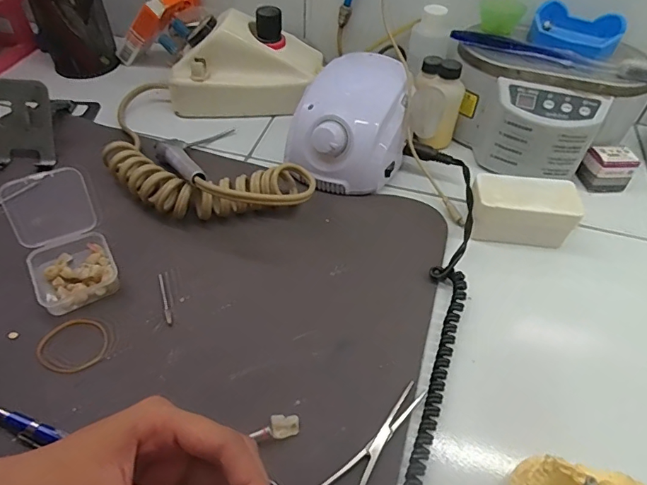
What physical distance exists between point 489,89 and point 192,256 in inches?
12.54

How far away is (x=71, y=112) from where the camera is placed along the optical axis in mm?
505

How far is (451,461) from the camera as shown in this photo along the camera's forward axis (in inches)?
11.07

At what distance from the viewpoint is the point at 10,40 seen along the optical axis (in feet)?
2.092

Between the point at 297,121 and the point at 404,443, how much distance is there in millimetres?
290

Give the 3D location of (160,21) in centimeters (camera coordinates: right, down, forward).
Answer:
(-18.9, -25.5, 52.7)

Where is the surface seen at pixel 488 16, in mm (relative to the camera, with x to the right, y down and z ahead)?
(159, -218, 449)

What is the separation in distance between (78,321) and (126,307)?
3.4 centimetres

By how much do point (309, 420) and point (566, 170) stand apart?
0.336m

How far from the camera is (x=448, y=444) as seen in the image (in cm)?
28.8

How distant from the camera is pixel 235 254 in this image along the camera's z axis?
38.0 centimetres

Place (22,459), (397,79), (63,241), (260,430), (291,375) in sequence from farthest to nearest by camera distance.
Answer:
(397,79)
(63,241)
(291,375)
(260,430)
(22,459)

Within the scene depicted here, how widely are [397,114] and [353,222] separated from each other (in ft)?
0.361

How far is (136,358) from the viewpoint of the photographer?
311mm

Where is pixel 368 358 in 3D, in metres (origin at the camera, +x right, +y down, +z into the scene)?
(0.031, 0.082, 0.326)

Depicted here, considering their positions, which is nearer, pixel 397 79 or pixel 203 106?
pixel 397 79

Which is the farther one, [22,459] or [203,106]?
[203,106]

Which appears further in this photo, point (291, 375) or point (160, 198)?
point (160, 198)

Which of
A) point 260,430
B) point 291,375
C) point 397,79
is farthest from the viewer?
point 397,79

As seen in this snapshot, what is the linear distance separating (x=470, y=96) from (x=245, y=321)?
1.023 ft

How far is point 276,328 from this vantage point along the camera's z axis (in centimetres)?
33.9

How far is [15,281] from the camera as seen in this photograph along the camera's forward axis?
0.349 m

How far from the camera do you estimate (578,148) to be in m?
0.428
